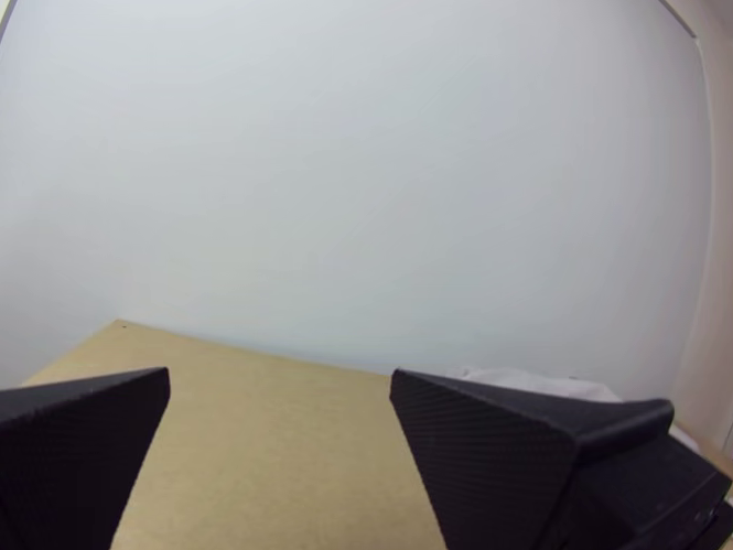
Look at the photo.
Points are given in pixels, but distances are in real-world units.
**Question:** Quick check: how far is pixel <238, 394> from pixel <395, 71>?
**Answer:** 19.9 inches

**Question:** farther from camera: pixel <142, 280> or pixel <372, 334>?
**Answer:** pixel <372, 334>

**Question:** Determine whether pixel <121, 228> is located at a distance greater than 40 inches from the camera. (yes/no)
**Answer:** no

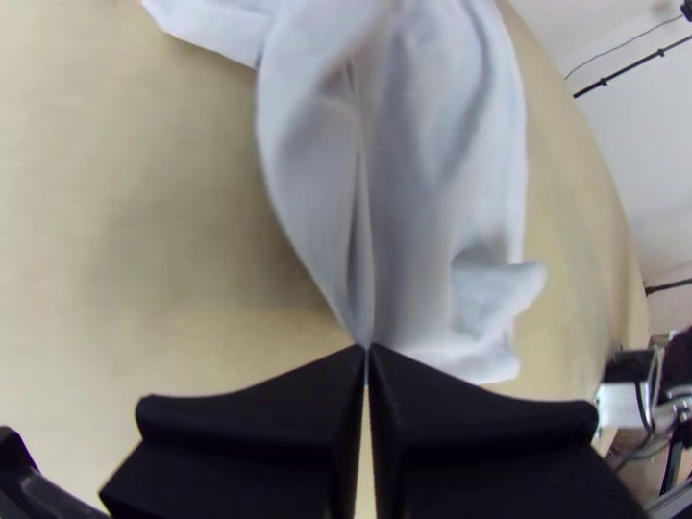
**Question:** Quick check: how far is pixel <309, 119> from pixel <358, 106>?
**Answer:** 1.4 inches

**Question:** farther from camera: pixel <309, 119> or pixel <140, 327>?
**Answer:** pixel <309, 119>

**Question:** Determine whether pixel <417, 207> is located at a distance greater than 10 inches from the camera. (yes/no)
**Answer:** no

